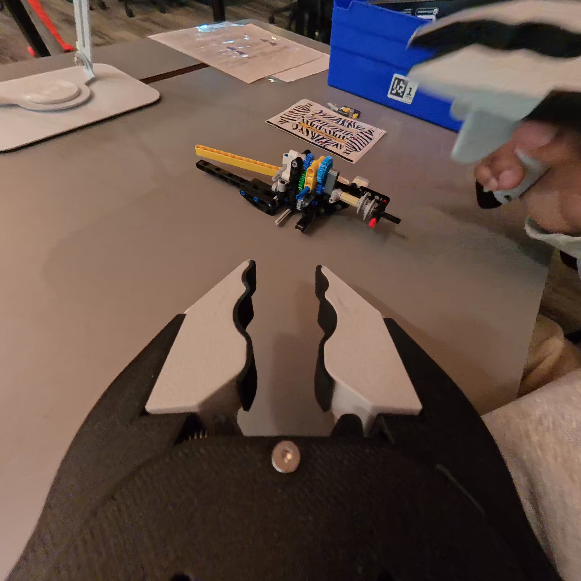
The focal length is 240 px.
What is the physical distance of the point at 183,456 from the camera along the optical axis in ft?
0.164

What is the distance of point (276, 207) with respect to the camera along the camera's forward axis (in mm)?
250

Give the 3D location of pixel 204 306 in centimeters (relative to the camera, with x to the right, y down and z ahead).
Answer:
(-3.5, 0.6, 9.8)

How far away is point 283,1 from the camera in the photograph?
339.3 centimetres

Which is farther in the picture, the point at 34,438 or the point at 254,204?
the point at 254,204

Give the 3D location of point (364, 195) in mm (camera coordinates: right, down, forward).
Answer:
(63, -81, 208)

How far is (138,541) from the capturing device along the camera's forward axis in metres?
0.040

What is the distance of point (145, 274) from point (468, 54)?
24.7 cm

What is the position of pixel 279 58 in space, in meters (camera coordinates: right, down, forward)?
(-0.022, -0.458, 0.481)

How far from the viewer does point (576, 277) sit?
50.40 inches

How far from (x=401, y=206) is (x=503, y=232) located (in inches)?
4.41

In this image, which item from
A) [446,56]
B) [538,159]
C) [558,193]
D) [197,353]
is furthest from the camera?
[558,193]

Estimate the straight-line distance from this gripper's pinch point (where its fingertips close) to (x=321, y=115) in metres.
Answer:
0.338

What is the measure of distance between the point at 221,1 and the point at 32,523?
2799 millimetres

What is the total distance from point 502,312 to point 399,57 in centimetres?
38.2

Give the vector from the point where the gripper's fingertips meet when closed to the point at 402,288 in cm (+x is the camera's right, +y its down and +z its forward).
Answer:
(10.0, 1.3, 6.3)

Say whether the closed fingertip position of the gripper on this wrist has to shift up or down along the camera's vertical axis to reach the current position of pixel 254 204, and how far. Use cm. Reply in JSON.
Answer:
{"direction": "up", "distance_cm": 7.4}

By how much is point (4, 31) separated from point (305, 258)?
4.015 meters

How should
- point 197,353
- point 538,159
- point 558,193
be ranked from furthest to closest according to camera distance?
point 558,193 > point 538,159 > point 197,353

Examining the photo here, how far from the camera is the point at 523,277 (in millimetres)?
234

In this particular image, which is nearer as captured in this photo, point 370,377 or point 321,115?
point 370,377

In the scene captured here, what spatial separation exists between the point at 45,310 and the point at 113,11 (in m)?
4.468

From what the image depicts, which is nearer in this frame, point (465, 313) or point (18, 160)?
point (465, 313)

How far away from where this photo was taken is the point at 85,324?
0.175m

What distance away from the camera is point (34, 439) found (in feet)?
0.454

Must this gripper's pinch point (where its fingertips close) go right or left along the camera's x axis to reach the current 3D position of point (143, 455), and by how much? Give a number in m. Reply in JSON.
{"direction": "left", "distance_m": 0.032}

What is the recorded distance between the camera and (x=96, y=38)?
2307 millimetres
